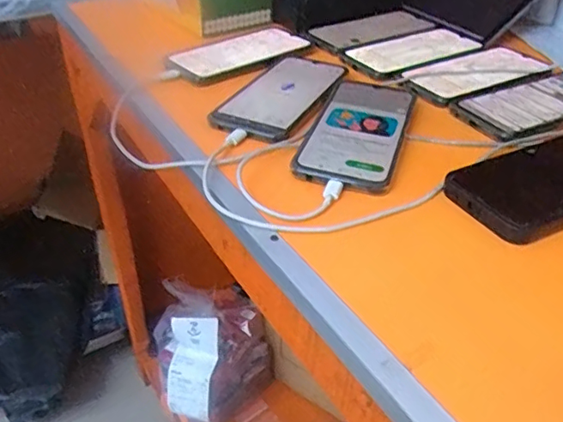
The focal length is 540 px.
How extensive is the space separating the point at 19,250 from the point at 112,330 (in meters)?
0.285

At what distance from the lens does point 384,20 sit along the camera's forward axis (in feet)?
2.298

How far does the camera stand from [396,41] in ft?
2.146

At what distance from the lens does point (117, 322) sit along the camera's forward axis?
1.293m

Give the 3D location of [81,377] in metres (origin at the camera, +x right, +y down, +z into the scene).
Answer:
(-0.456, 0.381, 1.240)

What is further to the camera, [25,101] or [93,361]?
[93,361]

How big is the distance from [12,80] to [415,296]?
0.939 metres

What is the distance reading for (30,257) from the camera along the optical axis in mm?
1270

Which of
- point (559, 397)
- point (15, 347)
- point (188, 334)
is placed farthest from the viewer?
point (15, 347)

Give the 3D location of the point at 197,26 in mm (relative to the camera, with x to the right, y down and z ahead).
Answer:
(-103, -227, 666)

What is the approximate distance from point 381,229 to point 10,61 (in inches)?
31.55

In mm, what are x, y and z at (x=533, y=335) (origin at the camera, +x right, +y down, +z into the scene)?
(143, 71, 308)

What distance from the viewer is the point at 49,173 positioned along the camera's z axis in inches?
56.42

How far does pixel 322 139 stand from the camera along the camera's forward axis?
454 millimetres

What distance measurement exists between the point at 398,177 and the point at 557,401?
0.199m

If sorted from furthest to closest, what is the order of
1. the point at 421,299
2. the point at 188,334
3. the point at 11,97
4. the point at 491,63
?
the point at 11,97 > the point at 188,334 > the point at 491,63 > the point at 421,299

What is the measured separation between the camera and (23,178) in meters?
1.420

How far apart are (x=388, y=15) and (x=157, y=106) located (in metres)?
0.342

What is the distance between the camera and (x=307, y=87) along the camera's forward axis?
21.74 inches

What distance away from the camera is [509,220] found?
1.233ft

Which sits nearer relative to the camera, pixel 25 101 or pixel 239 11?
pixel 239 11

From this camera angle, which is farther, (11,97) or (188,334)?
(11,97)

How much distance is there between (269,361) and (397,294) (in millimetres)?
775
